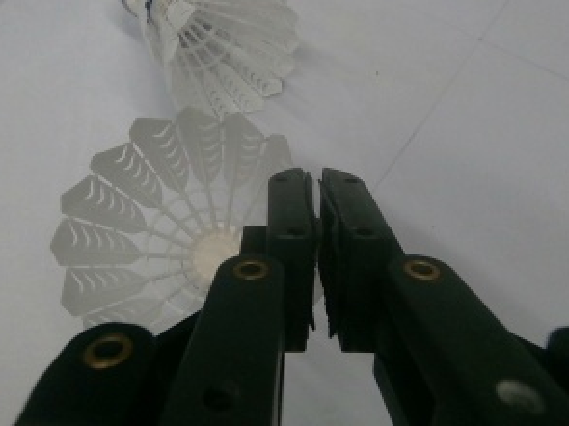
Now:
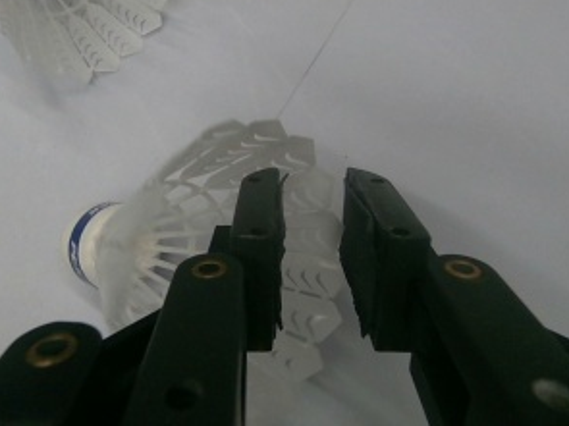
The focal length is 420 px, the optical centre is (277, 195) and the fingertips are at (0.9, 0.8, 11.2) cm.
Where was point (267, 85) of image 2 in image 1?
[368, 157]
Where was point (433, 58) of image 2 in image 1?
[507, 152]
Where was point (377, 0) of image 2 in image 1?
[464, 96]
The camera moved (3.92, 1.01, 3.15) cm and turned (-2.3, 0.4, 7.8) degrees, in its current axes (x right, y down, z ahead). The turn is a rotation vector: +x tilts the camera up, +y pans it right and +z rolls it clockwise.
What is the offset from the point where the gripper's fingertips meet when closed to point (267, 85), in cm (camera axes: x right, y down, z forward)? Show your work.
Match in image 1: (368, 157)
Lens distortion: small
Without the rotation = (368, 157) rotated by (2.3, -0.4, -7.8) degrees = (358, 128)
Parallax in x = 358 - 267 = 91 px
Pixels from centre = 358 - 277 = 81 px
Depth = (focal length × move right - pixels from centre × move ahead) / parallax = (420 × 3.92 - 81 × 3.15) / 91 = (1646.4 - 255.15) / 91 = 1391.25 / 91 = 15.3 cm
Right of the camera = (x - centre x) × depth / focal length = (267 - 277) × 15.3 / 420 = -0.4 cm
Down from the camera = (y - centre y) × depth / focal length = (85 - 195) × 15.3 / 420 = -4.0 cm
From the fingertips = (right, down, depth) - fingertips = (-0.4, -4.0, 15.3) - (0.9, 0.8, 11.2) = (-1.3, -4.8, 4.1) cm
Between the fingers? no
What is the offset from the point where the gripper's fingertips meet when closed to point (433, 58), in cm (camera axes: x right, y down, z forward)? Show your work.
Match in image 1: (507, 152)
Lens distortion: small
Without the rotation = (507, 152) rotated by (2.3, -0.4, -7.8) degrees = (496, 104)
Parallax in x = 496 - 433 = 63 px
Pixels from centre = 496 - 277 = 219 px
Depth = (focal length × move right - pixels from centre × move ahead) / parallax = (420 × 3.92 - 219 × 3.15) / 63 = (1646.4 - 689.85) / 63 = 956.55 / 63 = 15.2 cm
Right of the camera = (x - centre x) × depth / focal length = (433 - 277) × 15.2 / 420 = 5.6 cm
Down from the camera = (y - centre y) × depth / focal length = (58 - 195) × 15.2 / 420 = -5.0 cm
From the fingertips = (right, down, depth) - fingertips = (5.6, -5.0, 15.2) - (0.9, 0.8, 11.2) = (4.7, -5.8, 4.0) cm
Between the fingers? no
